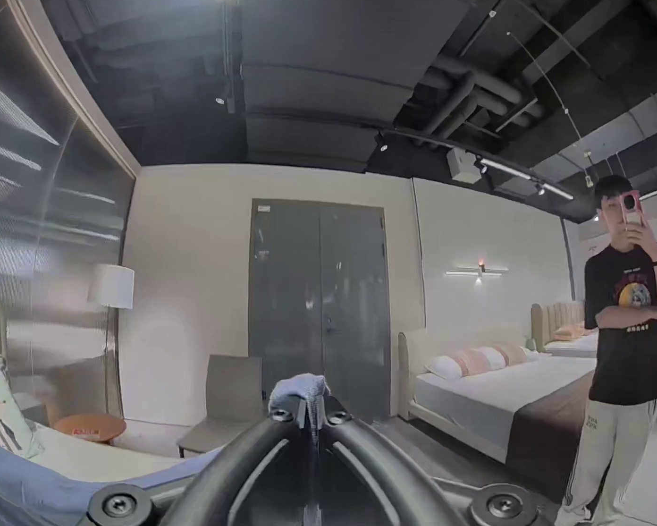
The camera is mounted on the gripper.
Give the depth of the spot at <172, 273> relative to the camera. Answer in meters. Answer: around 2.32 m
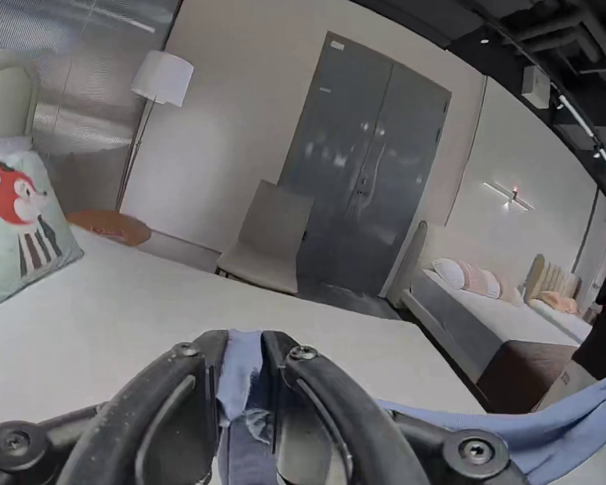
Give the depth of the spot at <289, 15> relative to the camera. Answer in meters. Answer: around 2.10 m
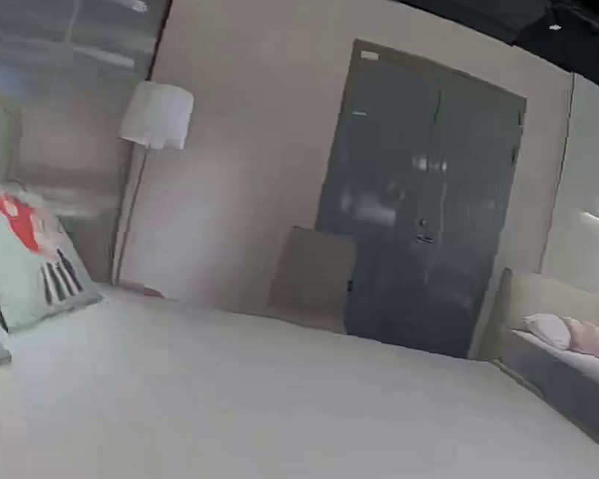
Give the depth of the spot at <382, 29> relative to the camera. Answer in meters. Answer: around 2.95 m
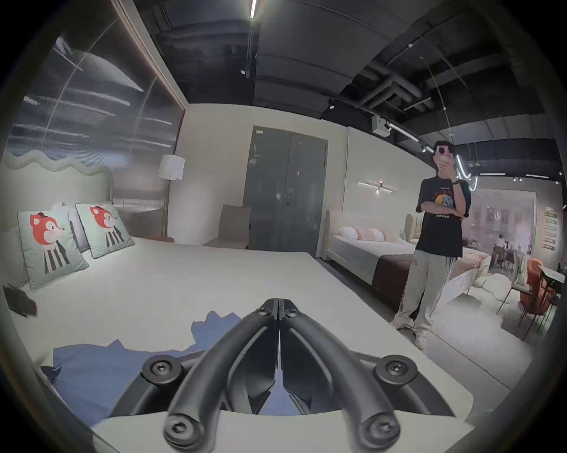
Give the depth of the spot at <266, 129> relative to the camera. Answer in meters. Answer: around 2.68 m
